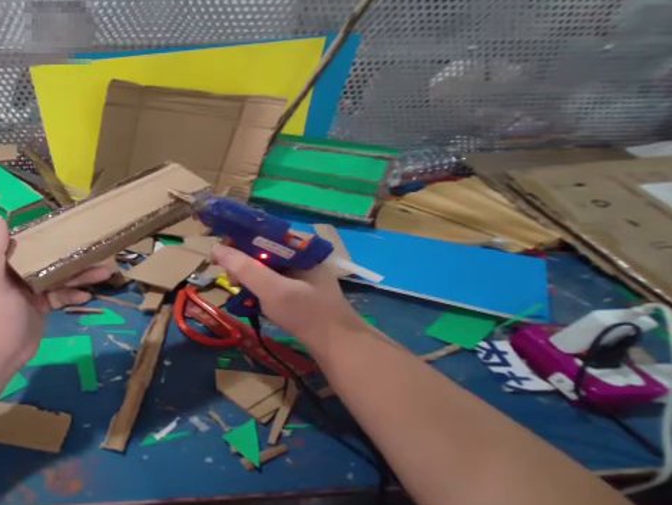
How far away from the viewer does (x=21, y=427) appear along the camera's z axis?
0.279m

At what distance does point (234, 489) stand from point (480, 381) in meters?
0.269

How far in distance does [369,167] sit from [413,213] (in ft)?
0.463

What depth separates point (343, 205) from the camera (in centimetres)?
67.7

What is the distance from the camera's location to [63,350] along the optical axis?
36.4 cm

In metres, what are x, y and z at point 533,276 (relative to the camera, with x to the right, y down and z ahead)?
(0.200, 0.040, 0.678)

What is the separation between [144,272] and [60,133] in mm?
303

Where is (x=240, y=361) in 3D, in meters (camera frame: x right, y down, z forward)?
(-0.082, 0.136, 0.429)

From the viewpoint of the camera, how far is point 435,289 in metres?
0.601

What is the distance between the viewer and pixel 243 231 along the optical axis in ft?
1.062

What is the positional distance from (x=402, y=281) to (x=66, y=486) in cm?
44.8

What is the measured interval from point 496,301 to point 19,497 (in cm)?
52.9

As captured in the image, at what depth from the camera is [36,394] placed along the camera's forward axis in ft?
1.021

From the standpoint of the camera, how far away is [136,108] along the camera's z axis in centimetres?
58.6

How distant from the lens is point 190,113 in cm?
61.2

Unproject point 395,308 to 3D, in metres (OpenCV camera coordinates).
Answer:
(0.056, 0.084, 0.577)

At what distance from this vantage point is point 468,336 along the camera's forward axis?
1.835 feet
